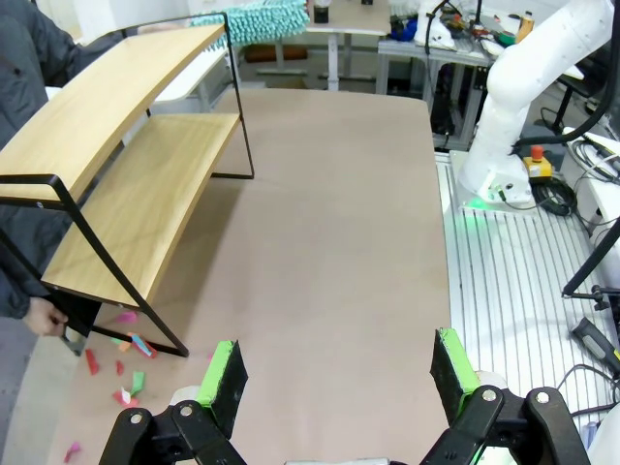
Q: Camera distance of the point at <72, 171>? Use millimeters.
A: 251 mm.
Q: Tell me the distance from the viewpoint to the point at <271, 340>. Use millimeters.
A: 513 mm.
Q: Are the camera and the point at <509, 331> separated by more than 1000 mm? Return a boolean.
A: False
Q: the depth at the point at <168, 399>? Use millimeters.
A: 451 mm.
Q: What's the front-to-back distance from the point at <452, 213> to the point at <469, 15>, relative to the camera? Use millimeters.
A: 1133 mm.
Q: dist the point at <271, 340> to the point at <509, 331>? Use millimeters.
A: 495 mm.
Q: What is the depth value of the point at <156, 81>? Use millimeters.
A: 342 mm.
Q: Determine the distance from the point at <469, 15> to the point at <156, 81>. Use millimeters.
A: 2525 mm.
